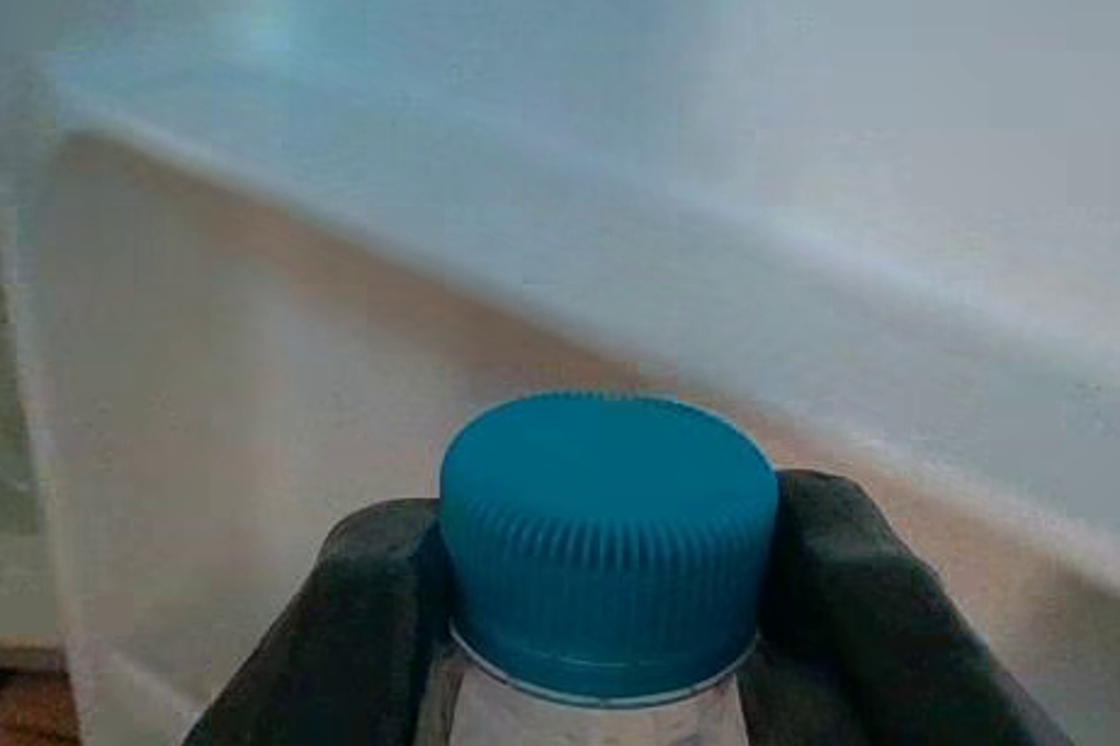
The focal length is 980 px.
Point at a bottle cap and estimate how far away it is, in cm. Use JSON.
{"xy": [603, 533], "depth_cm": 7.6}
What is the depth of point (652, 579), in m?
0.075
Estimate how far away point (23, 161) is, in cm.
24.9
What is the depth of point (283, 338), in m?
0.349
